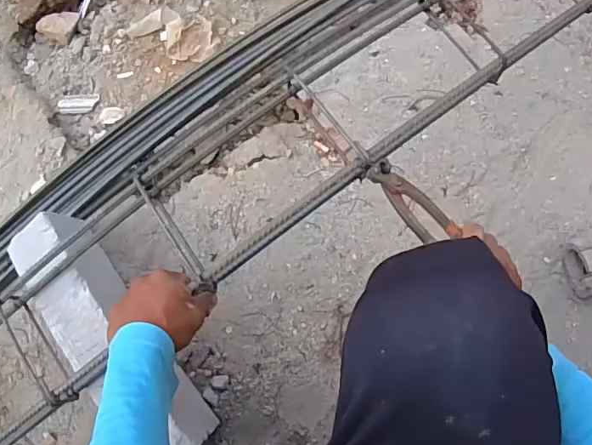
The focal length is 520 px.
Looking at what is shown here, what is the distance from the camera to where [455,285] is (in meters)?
0.275

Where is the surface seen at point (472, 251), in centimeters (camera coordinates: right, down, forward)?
(10.3, 1.7, 29.2)

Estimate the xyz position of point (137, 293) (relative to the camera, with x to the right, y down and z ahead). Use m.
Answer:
(-0.162, 0.072, 0.514)

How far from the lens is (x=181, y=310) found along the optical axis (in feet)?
1.624

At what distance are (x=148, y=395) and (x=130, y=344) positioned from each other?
0.175 ft

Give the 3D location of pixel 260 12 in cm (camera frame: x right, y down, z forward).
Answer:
(-7.3, -41.5, 97.3)

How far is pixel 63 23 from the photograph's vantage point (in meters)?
0.937

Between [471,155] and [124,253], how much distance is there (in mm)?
564

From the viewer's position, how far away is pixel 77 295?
0.585m

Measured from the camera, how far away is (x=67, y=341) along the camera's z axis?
57.6 centimetres

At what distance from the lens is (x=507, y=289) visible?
296mm

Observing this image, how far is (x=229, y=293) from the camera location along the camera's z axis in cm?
77.3

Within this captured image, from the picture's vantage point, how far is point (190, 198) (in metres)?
0.813

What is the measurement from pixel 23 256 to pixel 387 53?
638mm

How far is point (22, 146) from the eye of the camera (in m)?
0.829

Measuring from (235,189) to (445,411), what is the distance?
588 mm
